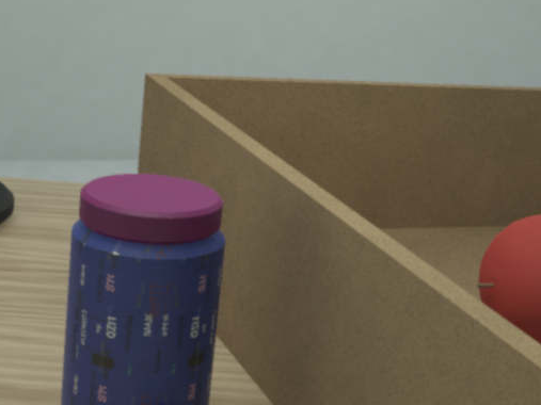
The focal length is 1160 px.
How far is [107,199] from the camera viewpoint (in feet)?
1.689

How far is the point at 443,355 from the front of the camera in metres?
0.450

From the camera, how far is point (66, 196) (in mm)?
931

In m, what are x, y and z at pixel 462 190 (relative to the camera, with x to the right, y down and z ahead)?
(0.157, -0.010, 0.945)

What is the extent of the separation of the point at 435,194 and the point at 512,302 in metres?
0.262

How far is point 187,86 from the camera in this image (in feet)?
2.725

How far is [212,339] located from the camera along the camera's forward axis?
545 millimetres

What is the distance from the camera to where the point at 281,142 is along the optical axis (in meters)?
0.871

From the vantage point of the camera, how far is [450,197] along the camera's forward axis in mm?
943

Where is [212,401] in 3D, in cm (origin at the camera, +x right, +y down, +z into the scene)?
(-3.0, 10.4, 60.9)

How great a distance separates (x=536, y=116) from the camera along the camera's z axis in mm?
950

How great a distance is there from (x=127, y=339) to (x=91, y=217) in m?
0.056

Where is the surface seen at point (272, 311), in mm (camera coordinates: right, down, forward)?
(1, 58, 612)

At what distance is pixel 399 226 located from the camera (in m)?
0.933
